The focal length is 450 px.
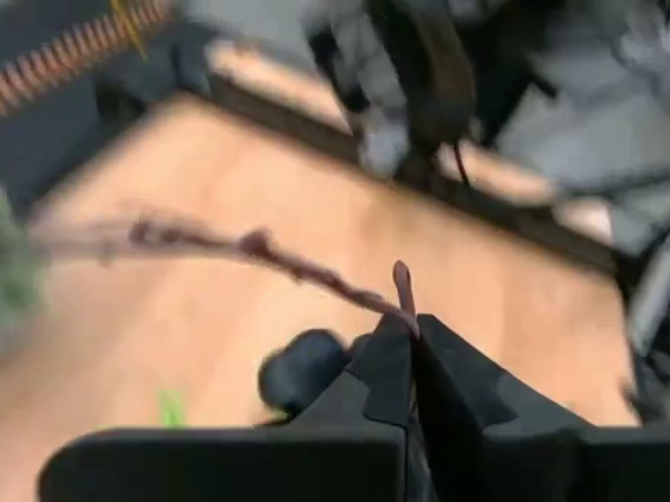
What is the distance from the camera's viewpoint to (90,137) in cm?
56.9

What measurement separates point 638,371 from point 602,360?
5.4 centimetres

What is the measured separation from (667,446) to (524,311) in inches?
23.21

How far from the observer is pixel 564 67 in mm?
979

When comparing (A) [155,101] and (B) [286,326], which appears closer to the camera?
(B) [286,326]

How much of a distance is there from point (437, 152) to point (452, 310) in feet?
0.855

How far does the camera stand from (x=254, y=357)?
451 millimetres

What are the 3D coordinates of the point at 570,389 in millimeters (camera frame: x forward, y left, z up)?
(512, -278, -164)

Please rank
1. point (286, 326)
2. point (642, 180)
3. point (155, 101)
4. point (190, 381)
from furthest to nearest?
1. point (155, 101)
2. point (642, 180)
3. point (286, 326)
4. point (190, 381)

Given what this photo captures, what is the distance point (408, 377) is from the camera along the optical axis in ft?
0.235

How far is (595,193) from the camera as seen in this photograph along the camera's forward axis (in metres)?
0.580

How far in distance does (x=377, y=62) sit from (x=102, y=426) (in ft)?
1.167

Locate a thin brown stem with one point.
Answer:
(404, 282)

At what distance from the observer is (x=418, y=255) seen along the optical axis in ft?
1.943

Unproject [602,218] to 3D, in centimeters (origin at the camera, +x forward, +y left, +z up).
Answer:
(74.9, -46.4, 5.7)

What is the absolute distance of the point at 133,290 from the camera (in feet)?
1.533

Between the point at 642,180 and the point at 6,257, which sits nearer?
the point at 6,257

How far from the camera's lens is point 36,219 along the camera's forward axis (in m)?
0.493
